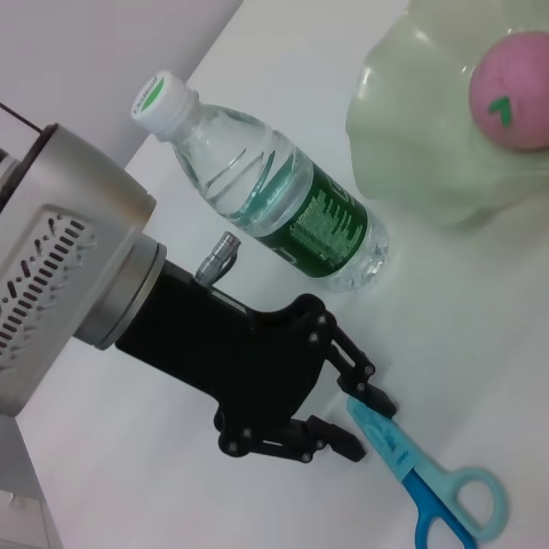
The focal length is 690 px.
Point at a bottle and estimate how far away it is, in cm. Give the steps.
Location: (247, 170)
Edges: (138, 96), (381, 265)
Apparent size = √((381 - 138)² + (265 - 96)²) = 296 px
True size ≈ 17.9 cm
Distance = focal length × true size / apparent size = 690 × 17.9 / 296 = 41.7 cm
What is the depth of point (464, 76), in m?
0.47
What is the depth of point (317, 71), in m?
0.63
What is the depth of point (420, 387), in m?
0.38
